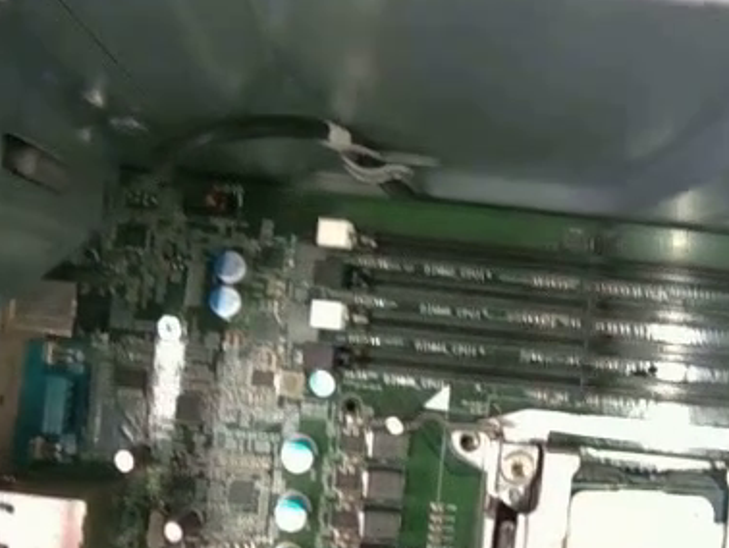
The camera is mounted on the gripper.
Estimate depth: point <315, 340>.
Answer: approximately 200 millimetres
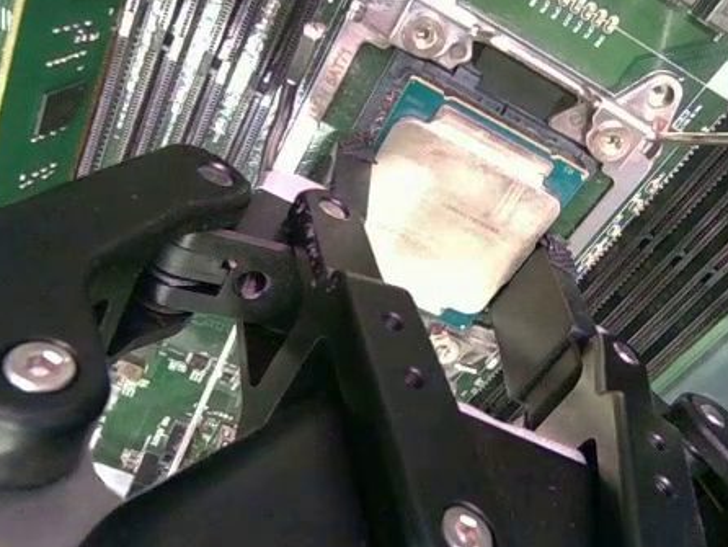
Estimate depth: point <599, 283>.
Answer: approximately 163 millimetres
